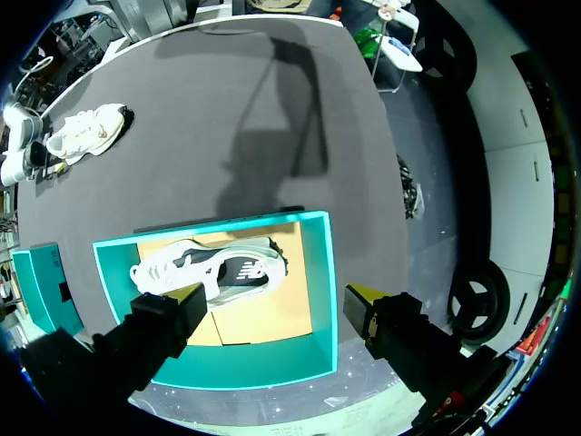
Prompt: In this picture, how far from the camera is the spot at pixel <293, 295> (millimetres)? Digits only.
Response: 382

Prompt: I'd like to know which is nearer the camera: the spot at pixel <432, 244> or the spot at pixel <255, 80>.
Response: spot at pixel <255, 80>

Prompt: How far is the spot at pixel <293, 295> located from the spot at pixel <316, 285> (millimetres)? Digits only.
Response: 83

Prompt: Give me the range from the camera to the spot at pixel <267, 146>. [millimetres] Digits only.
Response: 368

